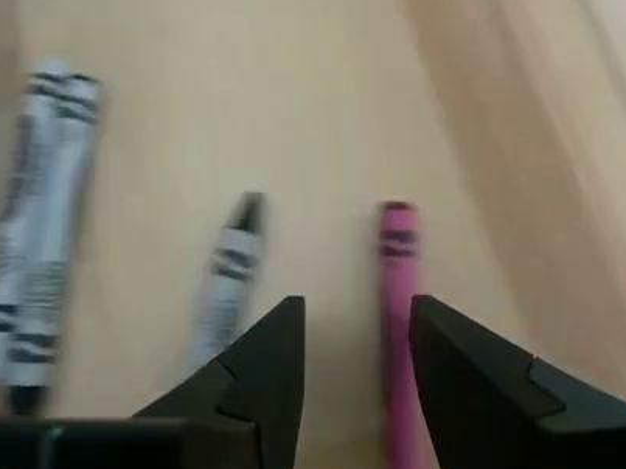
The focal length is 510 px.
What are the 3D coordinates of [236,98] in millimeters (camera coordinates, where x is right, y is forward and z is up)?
(-21, 138, 37)

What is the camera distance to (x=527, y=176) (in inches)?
5.13

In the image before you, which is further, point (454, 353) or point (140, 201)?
point (140, 201)

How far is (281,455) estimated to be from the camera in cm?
7.5

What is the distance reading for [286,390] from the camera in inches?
3.06

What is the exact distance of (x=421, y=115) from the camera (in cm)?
13.5

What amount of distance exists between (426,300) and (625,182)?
0.069 meters

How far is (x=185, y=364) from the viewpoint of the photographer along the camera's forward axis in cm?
11.9

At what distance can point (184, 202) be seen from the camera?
0.427 feet

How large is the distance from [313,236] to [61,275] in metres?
0.062

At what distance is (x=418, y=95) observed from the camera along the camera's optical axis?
0.137 meters

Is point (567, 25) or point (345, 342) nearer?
point (345, 342)

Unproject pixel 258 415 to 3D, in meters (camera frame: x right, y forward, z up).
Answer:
(-0.007, 0.061, -0.022)

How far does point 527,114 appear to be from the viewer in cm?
13.5

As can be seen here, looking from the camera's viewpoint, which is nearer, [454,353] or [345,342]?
[454,353]

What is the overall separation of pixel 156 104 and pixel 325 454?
10.0 centimetres

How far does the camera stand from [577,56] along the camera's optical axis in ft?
0.458

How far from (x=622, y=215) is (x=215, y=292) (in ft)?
0.342

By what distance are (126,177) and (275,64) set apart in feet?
0.168

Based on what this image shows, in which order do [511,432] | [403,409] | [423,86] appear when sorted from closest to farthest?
[511,432], [403,409], [423,86]

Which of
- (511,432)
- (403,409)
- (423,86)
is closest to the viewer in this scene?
(511,432)

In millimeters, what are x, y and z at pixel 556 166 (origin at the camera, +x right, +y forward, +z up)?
(64, 131, 18)

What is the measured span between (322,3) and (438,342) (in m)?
0.106
